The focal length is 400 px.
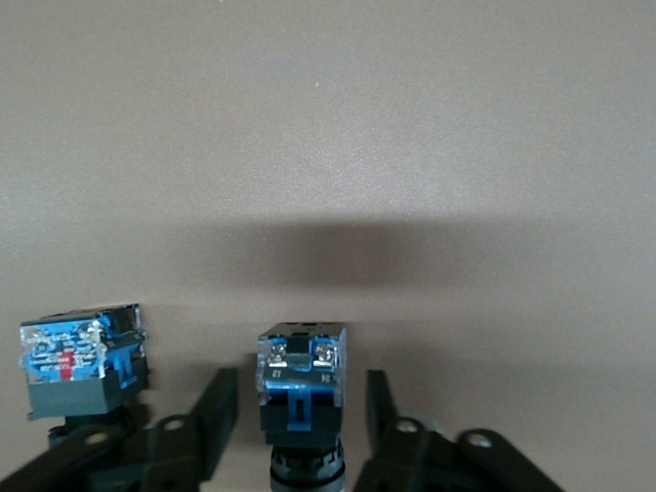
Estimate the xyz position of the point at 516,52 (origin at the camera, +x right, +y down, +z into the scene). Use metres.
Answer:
(0.074, -0.078, 0.157)

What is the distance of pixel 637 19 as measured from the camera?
0.501ft

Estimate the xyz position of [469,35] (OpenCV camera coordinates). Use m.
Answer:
(0.056, -0.085, 0.158)

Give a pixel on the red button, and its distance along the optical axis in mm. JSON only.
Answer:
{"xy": [299, 382], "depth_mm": 142}

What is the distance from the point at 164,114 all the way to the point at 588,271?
7.52 inches

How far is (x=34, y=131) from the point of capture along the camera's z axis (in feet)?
0.58

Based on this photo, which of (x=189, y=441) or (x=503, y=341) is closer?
(x=189, y=441)

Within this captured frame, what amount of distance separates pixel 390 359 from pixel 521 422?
6.3cm

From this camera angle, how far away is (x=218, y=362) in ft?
0.59

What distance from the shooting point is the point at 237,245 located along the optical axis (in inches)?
6.82

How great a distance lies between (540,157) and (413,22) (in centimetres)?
7.5

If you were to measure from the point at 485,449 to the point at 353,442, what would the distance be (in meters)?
0.09

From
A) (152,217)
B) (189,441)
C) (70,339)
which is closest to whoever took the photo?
(189,441)

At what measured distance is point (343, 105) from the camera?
0.540ft

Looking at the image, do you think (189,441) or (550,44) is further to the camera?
(550,44)

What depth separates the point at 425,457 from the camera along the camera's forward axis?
10.3cm

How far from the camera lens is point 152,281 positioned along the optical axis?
0.18 meters

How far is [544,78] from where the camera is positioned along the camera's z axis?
15.7cm
